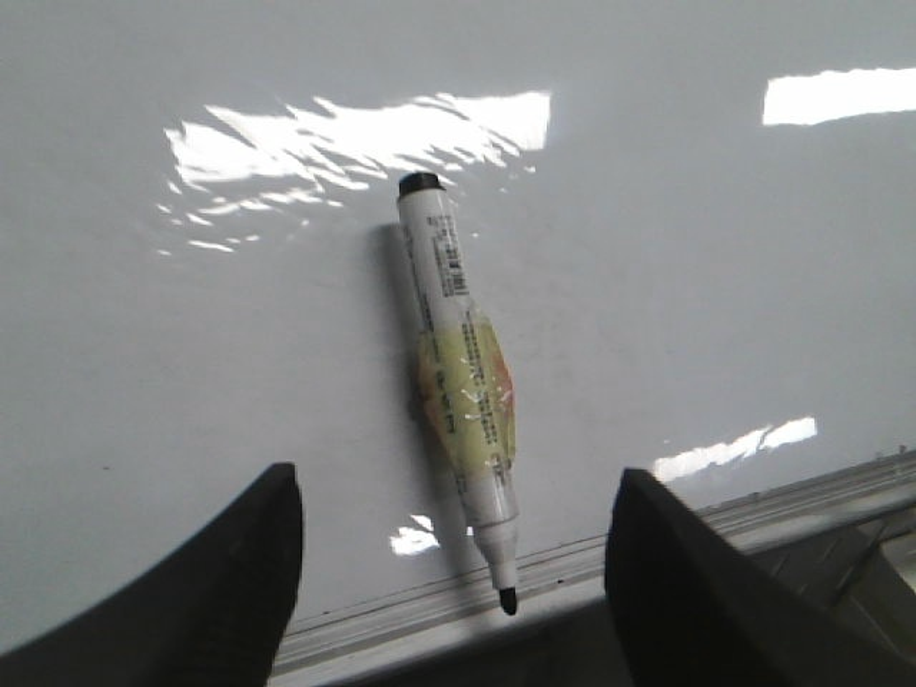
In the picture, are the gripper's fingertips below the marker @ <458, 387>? yes
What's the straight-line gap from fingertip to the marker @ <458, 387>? 3.4 in
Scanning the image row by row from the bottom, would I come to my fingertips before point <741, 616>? no
